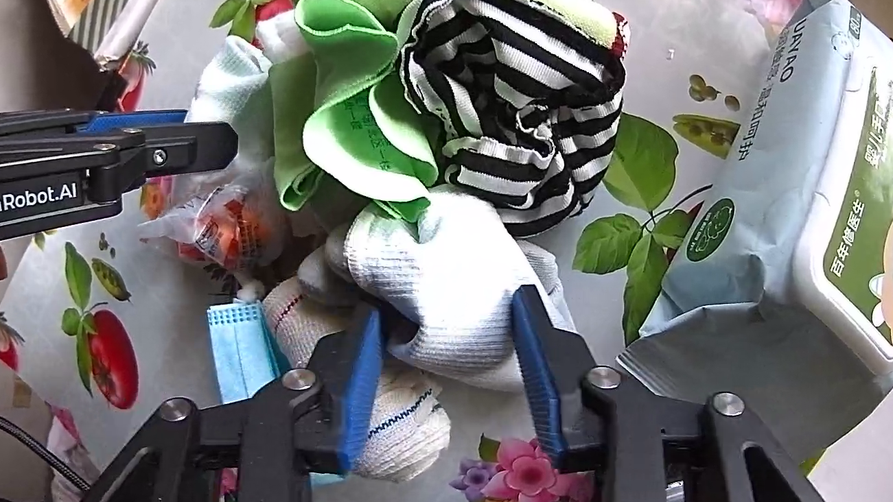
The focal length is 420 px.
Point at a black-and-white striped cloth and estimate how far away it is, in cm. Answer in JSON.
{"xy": [524, 95], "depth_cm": 11.7}
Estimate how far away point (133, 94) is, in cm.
23.1
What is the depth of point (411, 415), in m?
0.12
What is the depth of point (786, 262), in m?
0.08
